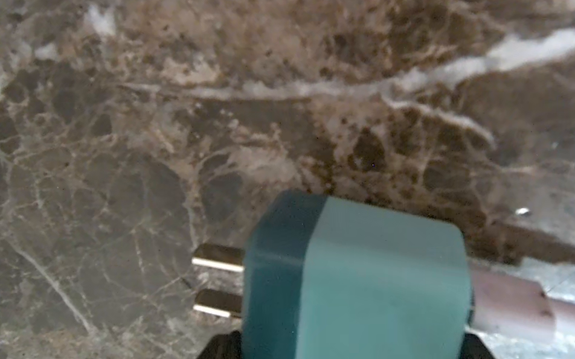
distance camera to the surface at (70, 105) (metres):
0.120
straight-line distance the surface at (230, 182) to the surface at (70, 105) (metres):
0.049
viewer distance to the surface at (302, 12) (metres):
0.089
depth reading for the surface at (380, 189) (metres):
0.098
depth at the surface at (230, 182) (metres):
0.112
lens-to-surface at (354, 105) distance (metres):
0.093
